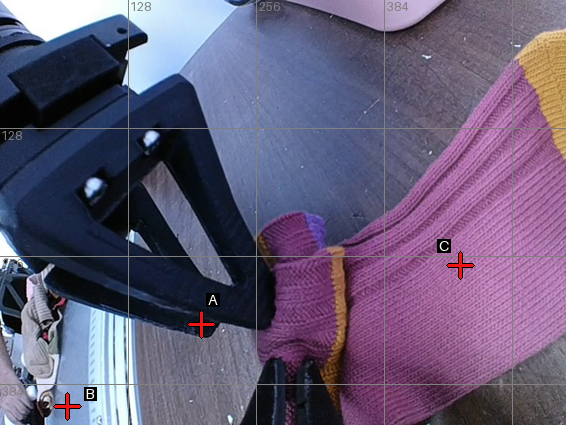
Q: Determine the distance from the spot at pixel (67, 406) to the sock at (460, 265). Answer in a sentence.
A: distance from the spot at pixel (67, 406) to the sock at (460, 265) is roughly 51.4 cm
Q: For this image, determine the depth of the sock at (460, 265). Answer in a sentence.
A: The sock at (460, 265) appears at a camera distance of 7.6 cm.
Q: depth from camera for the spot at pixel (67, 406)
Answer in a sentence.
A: The depth at the spot at pixel (67, 406) is 29.3 cm.
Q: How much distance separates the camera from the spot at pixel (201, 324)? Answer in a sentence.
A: Relative to the camera, the spot at pixel (201, 324) sits at a depth of 11.9 cm.
